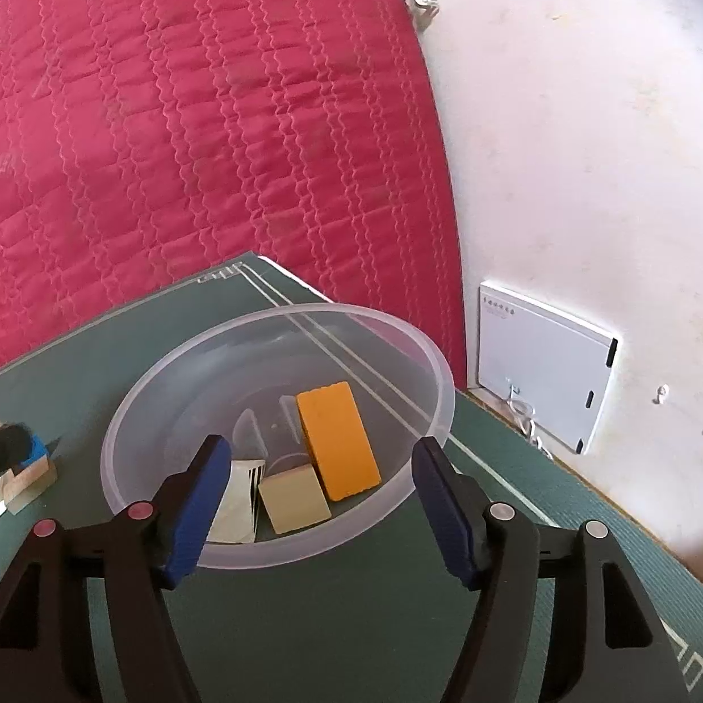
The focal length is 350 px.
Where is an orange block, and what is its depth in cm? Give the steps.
Position in the image: (332, 425)
Edges: (319, 388), (355, 493)
Size in pixels = √((355 − 319)² + (493 − 388)²) = 111 px
Actual size ≈ 5.9 cm
Distance from the camera = focal length × actual size ÷ size in pixels = 350 × 5.9 ÷ 111 = 18.6 cm
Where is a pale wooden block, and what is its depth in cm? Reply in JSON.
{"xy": [294, 499], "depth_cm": 16.1}
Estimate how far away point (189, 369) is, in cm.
27.4
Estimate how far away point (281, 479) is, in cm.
16.4
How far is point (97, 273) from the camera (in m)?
0.53
